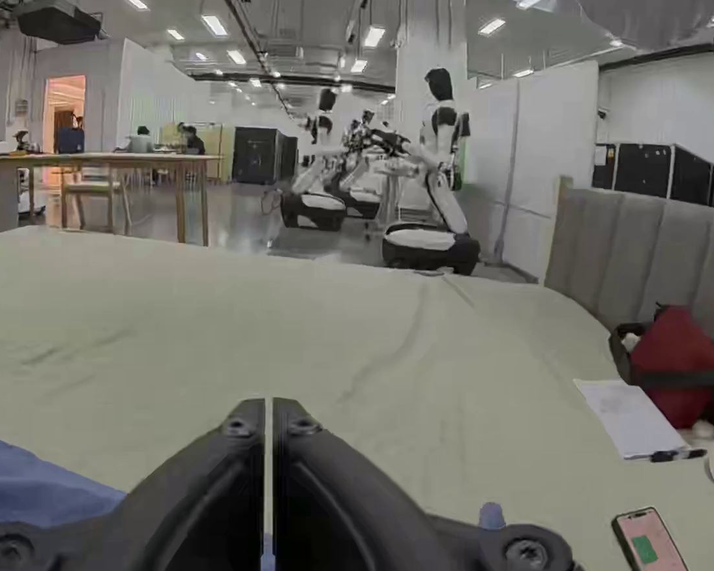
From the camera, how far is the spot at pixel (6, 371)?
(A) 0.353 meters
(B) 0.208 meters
A

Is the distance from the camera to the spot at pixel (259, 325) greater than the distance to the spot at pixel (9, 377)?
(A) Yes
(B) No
A

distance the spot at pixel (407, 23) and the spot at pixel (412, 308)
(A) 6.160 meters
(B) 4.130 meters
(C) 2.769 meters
A

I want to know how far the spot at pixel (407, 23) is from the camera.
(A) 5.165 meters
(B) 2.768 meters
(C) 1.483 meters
A

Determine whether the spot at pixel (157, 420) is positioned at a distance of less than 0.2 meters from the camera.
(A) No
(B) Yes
A

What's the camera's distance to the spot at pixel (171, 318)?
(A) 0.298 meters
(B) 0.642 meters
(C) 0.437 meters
B

